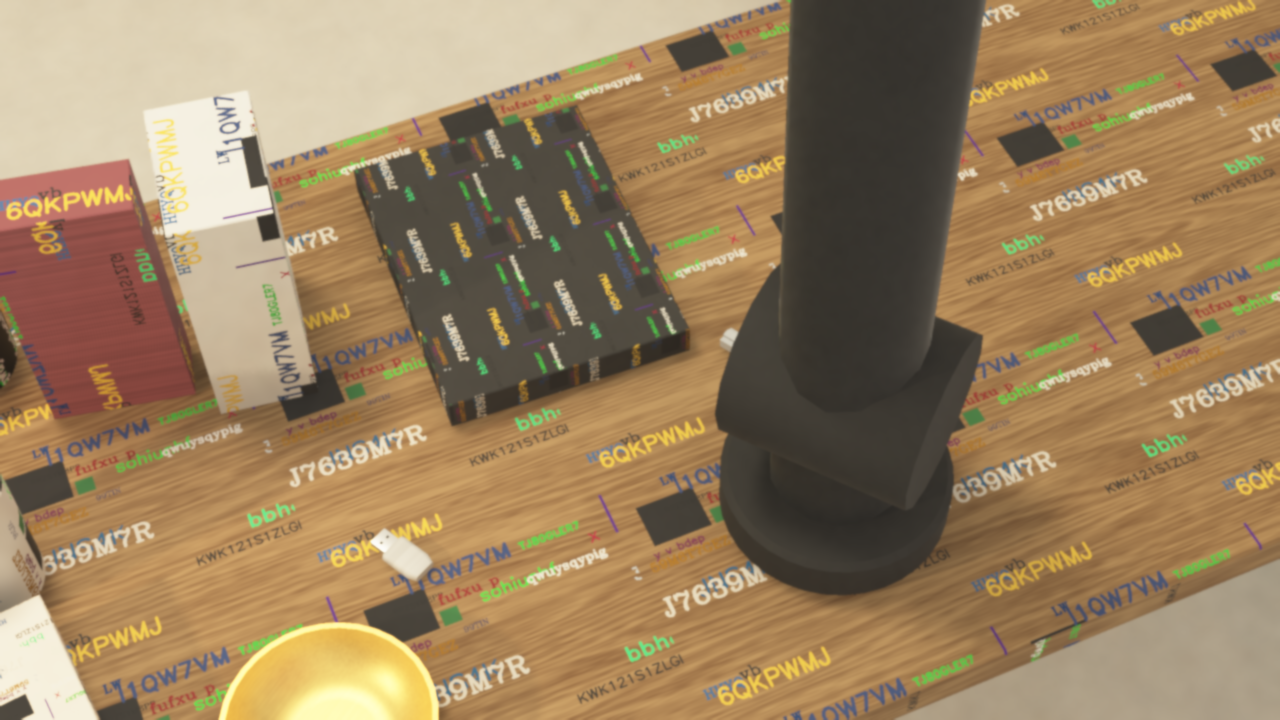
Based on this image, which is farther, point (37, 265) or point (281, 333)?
point (281, 333)

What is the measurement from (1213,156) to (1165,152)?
0.032 meters

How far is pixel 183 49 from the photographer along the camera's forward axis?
2.405 meters

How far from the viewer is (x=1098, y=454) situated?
1.189 metres

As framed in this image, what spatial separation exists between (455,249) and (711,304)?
6.59 inches

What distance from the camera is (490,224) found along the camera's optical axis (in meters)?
1.266

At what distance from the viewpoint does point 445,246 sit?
1.256 metres

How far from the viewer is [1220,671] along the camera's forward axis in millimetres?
1911

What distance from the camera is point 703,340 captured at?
4.070 ft

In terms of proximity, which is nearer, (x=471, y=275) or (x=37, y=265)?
(x=37, y=265)

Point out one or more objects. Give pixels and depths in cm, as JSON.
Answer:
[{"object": "plug", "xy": [402, 555], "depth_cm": 114.3}]

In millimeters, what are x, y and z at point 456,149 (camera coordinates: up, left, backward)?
(140, 122, -1303)

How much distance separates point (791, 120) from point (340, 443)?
1.463ft

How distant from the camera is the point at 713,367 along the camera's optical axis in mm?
1228

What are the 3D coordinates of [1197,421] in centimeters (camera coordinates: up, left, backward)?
(-3.8, -34.2, -120.3)

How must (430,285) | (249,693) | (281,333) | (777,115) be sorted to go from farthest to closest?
(777,115) > (430,285) > (281,333) > (249,693)

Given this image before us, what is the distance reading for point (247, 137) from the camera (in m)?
1.109

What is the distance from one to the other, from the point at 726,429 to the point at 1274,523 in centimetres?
34.3
